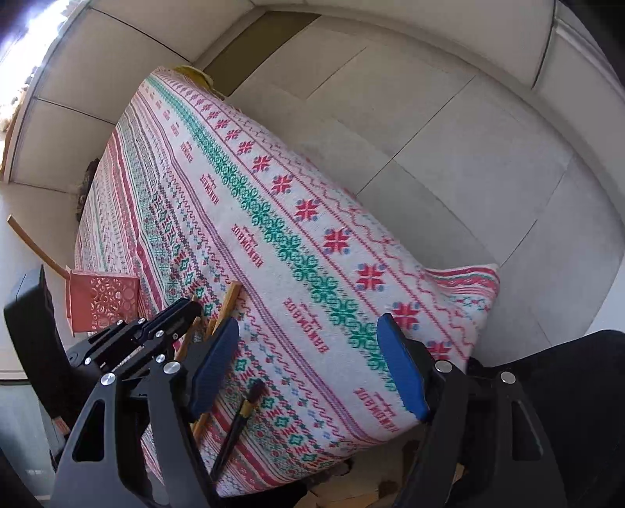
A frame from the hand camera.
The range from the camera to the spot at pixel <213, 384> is 7 cm.
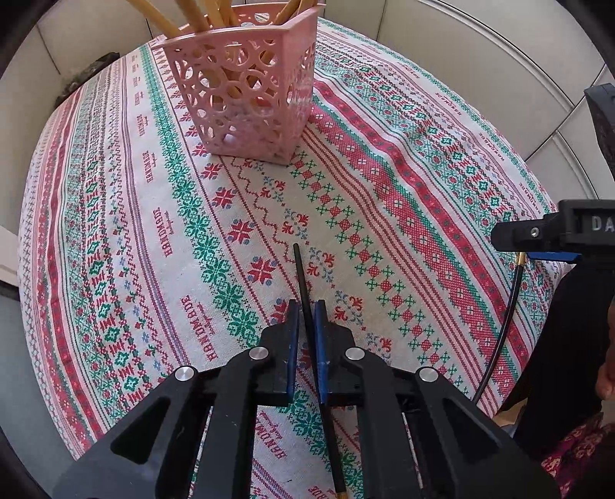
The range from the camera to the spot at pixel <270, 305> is 13 cm.
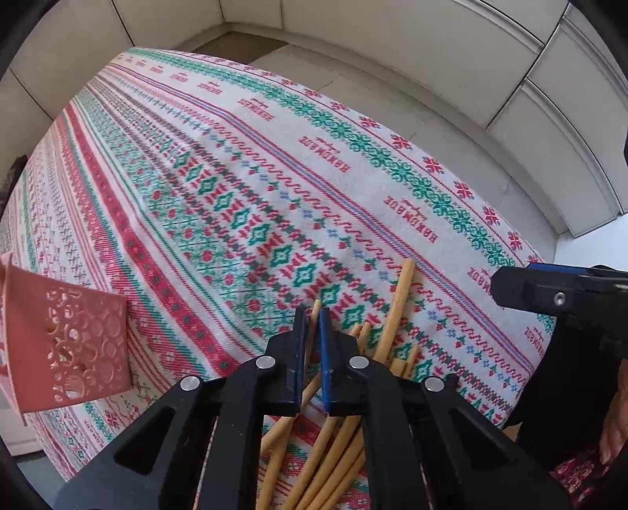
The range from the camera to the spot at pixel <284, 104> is 13 cm.
